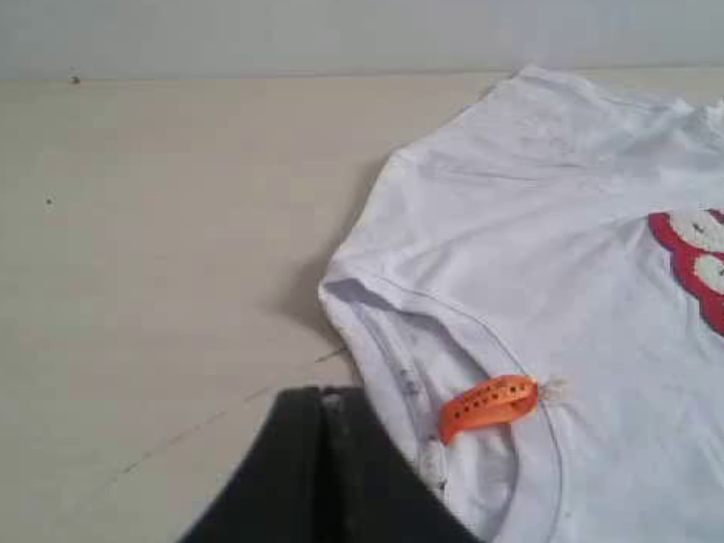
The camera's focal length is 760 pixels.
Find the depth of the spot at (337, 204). About 49.4 centimetres
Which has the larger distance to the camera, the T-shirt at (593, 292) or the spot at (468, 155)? The spot at (468, 155)
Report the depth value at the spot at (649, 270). About 43.1 centimetres
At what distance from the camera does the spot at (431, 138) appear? About 56.3 centimetres
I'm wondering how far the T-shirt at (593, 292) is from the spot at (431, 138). About 19.6 centimetres
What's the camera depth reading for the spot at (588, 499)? About 31.5 centimetres
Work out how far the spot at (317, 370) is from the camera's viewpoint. About 37.2 centimetres
